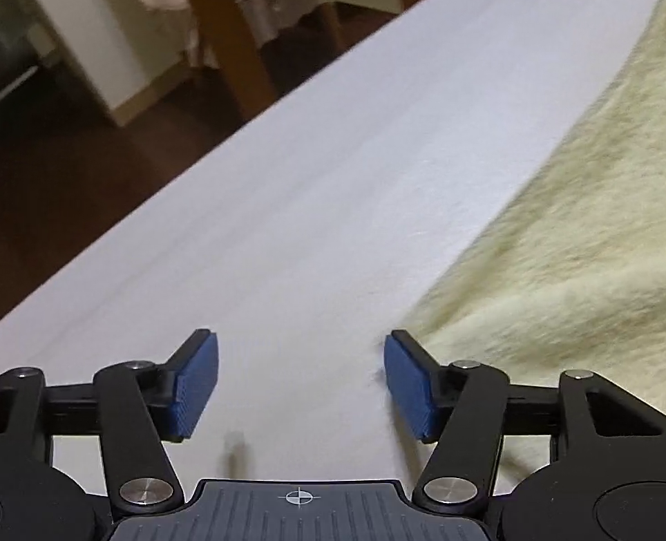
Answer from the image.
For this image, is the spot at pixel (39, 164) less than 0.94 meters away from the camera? No
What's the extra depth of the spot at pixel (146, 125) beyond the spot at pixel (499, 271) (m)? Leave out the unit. 1.483
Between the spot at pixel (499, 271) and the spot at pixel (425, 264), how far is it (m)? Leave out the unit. 0.032
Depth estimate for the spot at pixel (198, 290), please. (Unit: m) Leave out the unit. 0.238
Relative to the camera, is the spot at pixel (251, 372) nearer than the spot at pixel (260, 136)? Yes
